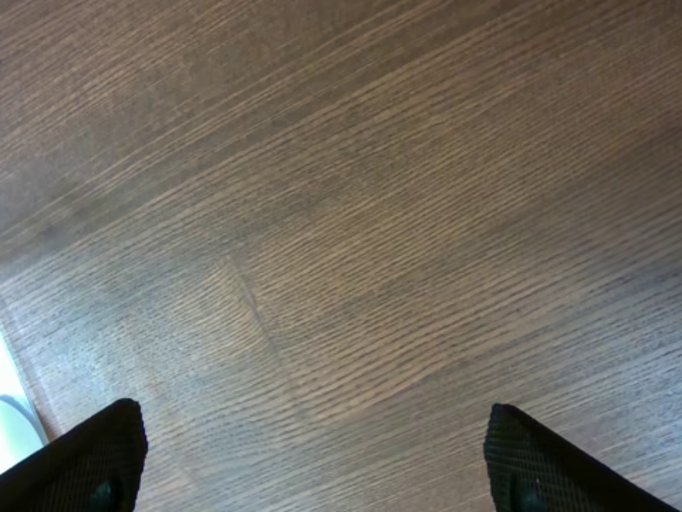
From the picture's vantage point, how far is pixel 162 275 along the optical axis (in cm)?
23.7

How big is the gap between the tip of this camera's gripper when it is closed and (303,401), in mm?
147

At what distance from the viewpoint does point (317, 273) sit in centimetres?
23.2

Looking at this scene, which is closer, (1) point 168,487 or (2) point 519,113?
(2) point 519,113

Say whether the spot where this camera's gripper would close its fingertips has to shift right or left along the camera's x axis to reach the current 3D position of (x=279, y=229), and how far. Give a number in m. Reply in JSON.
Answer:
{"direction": "left", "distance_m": 0.026}

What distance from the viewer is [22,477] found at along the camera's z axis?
0.059 m

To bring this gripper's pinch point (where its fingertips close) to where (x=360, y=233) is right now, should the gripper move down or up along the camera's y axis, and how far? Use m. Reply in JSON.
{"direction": "up", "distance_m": 0.045}

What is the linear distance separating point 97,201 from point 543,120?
0.747 ft

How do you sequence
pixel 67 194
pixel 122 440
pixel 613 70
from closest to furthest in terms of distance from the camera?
pixel 122 440
pixel 613 70
pixel 67 194

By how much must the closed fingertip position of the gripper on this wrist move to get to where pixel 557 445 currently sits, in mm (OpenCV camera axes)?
(40, -5, -20)

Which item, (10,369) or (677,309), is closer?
(677,309)

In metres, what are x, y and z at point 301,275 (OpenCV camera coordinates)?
(-0.020, 0.010, 0.232)

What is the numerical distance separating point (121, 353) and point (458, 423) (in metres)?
0.179

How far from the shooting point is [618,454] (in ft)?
0.744

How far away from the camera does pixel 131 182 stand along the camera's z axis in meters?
0.236

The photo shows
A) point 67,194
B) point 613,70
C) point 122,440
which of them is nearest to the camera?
point 122,440

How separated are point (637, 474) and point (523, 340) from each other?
0.083 metres

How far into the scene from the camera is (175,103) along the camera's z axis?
0.761 ft

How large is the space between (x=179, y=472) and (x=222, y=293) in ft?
0.330

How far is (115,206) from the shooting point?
23.7 centimetres

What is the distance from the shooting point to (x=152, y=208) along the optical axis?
0.773ft

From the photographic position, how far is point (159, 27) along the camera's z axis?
0.230 metres

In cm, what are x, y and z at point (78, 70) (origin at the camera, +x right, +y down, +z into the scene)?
(-13.9, -9.8, 23.4)

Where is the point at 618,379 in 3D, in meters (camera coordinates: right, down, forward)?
(0.131, 0.058, 0.225)

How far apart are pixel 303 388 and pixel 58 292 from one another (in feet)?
0.468

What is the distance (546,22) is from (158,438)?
0.285m
